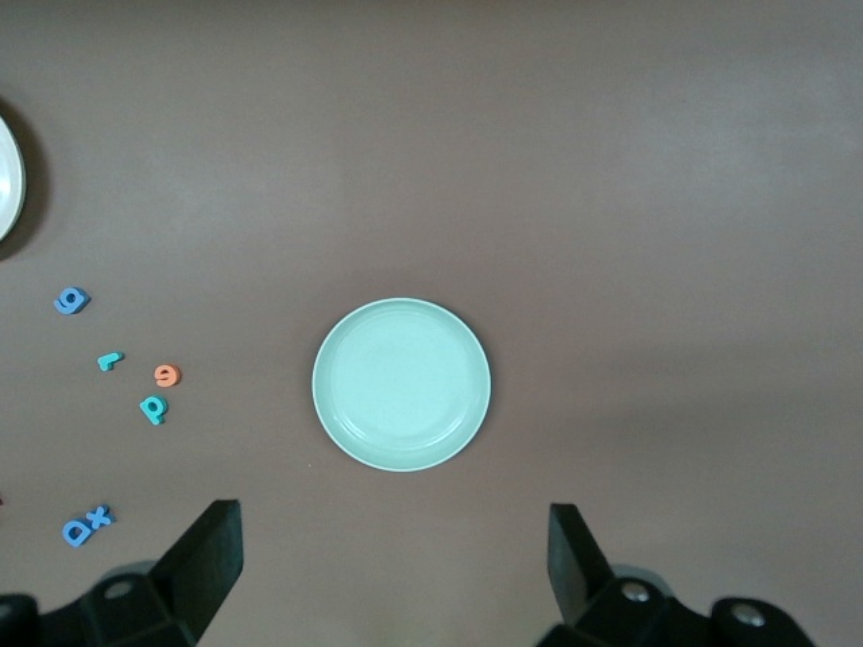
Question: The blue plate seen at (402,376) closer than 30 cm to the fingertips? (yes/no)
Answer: no

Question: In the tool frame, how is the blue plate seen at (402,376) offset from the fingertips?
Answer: left 2.2 cm, down 4.9 cm and forward 43.2 cm

